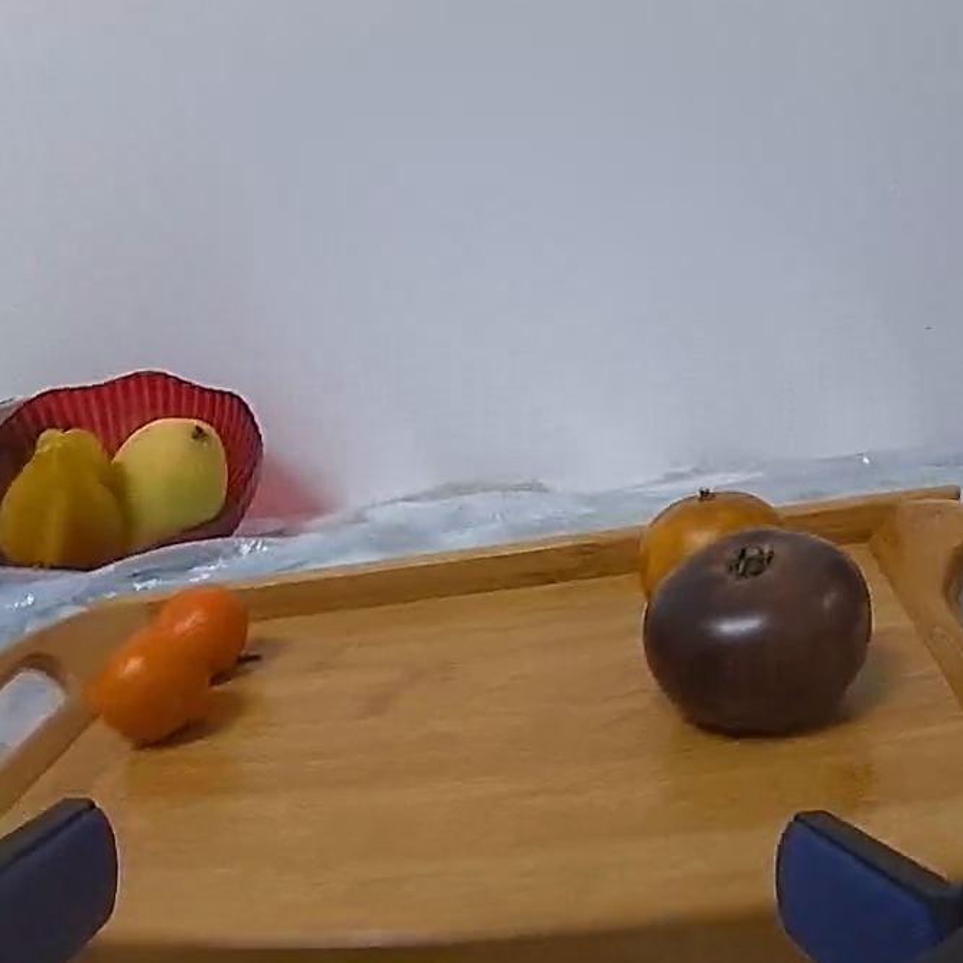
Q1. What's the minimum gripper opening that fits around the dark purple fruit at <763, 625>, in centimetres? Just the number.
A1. 6.3

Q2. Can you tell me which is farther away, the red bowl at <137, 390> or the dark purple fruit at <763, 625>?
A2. red bowl

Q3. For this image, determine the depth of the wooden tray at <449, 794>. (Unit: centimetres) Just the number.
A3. 29.5

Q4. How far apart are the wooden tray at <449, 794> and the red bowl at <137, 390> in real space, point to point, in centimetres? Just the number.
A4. 55.7

